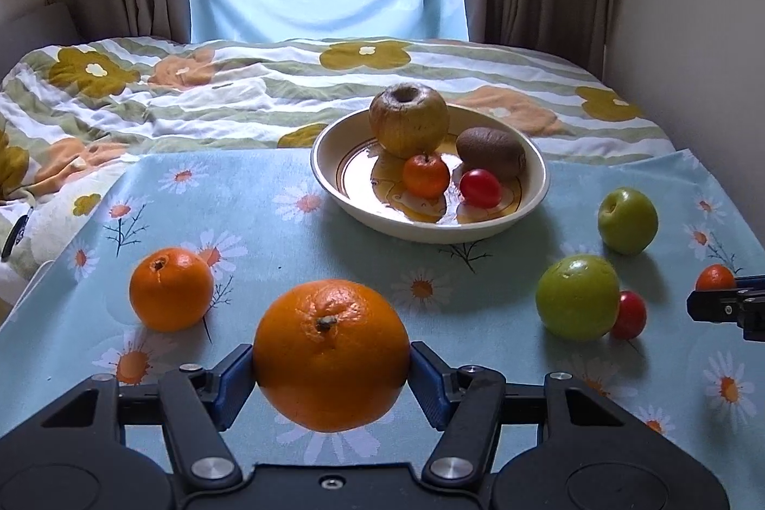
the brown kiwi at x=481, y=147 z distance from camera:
32cm
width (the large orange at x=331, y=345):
5cm
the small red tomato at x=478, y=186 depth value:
29cm
